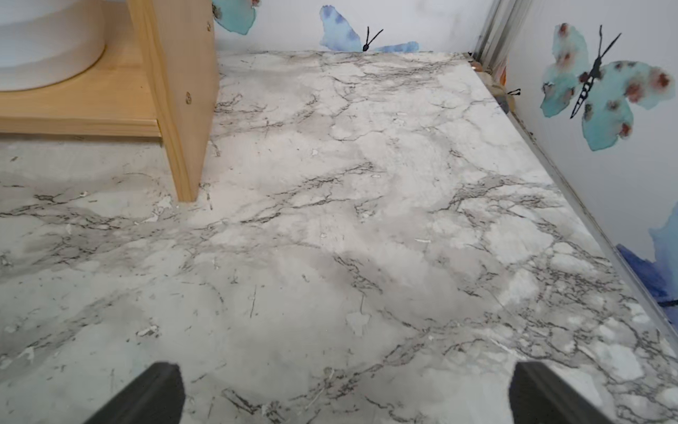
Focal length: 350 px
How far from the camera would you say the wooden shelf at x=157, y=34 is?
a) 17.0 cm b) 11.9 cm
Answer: a
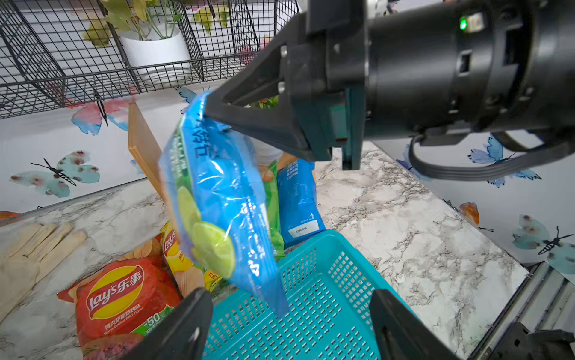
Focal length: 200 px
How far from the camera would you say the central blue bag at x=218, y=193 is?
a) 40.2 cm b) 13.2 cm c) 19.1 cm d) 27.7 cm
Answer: b
